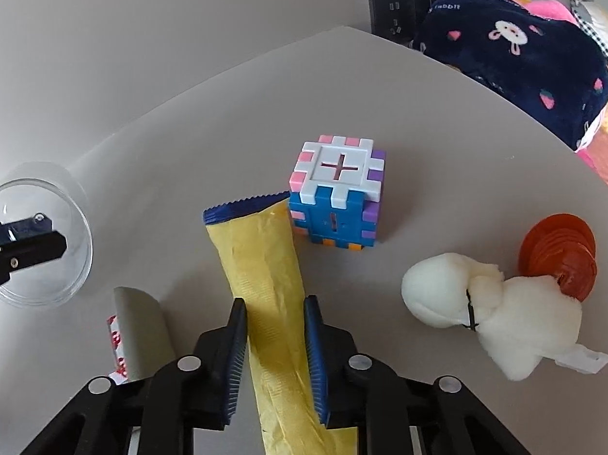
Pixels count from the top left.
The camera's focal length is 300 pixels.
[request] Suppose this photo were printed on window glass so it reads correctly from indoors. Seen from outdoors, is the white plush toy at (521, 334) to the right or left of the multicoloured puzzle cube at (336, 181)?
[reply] left
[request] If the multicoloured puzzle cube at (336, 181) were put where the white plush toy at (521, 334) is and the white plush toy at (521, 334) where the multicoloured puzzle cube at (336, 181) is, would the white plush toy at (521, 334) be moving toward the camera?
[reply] no
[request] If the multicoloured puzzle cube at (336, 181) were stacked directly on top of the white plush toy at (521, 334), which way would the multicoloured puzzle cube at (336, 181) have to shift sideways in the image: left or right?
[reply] right
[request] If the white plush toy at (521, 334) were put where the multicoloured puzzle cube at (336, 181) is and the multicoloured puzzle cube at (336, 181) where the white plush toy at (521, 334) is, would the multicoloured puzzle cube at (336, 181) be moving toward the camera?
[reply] yes
